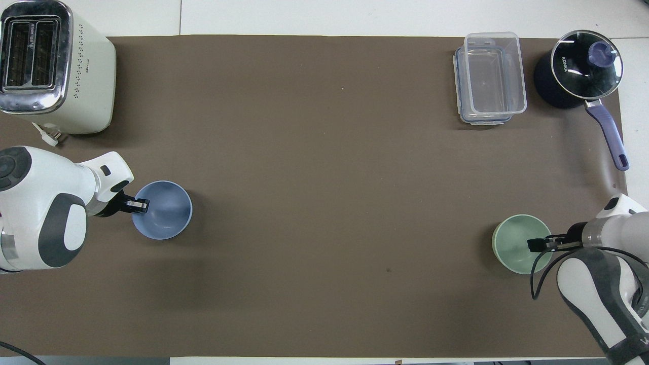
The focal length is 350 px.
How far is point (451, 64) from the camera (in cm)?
88.3
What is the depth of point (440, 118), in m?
0.878
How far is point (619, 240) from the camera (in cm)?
55.8
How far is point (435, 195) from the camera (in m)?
0.851
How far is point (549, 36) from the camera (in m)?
0.900
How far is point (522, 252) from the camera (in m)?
0.831
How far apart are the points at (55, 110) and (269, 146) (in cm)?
44.9
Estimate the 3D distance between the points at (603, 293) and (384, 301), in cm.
44.5
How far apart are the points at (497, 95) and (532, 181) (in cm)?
23.4
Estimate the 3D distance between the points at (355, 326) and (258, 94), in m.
0.618
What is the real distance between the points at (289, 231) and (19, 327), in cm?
66.7
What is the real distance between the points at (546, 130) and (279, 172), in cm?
68.0
